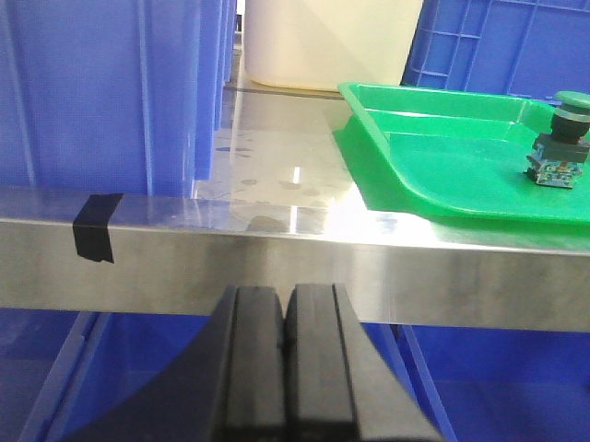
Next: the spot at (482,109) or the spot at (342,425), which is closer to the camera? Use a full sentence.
Of the spot at (482,109) and the spot at (342,425), nearest the camera position is the spot at (342,425).
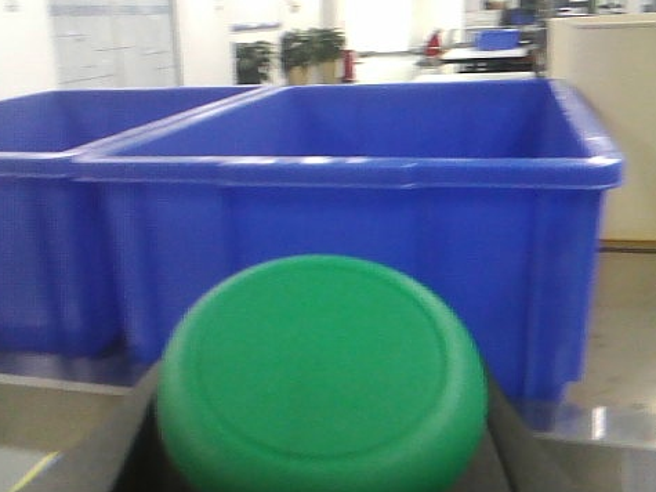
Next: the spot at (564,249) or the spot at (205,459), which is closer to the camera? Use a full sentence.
Of the spot at (564,249) and the spot at (205,459), nearest the camera position is the spot at (205,459).
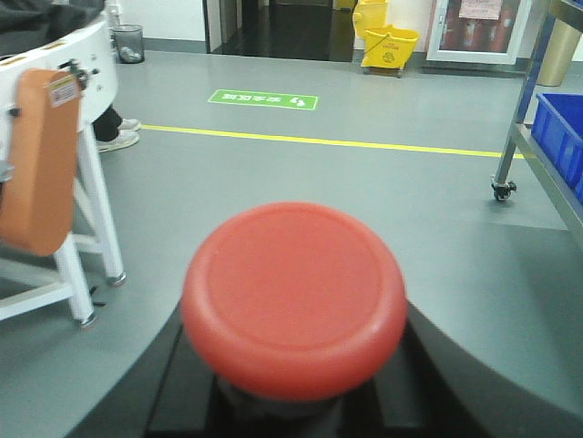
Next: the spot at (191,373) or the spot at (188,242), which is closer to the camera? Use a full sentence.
Of the spot at (191,373) and the spot at (188,242), nearest the camera position is the spot at (191,373).
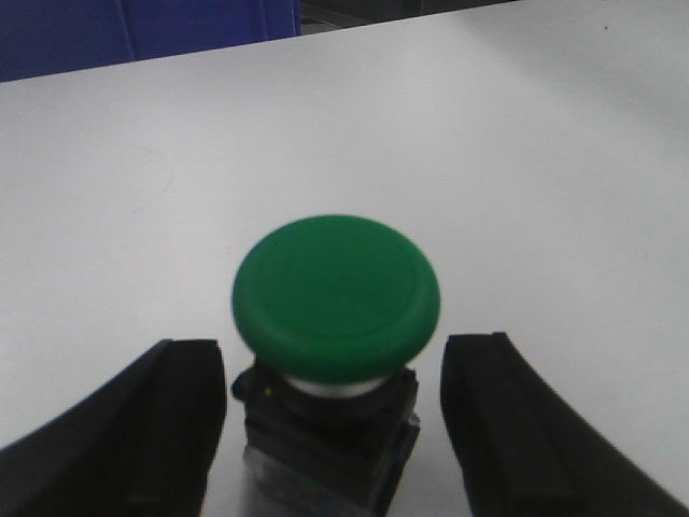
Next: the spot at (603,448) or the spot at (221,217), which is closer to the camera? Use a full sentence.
Of the spot at (603,448) and the spot at (221,217), nearest the camera position is the spot at (603,448).
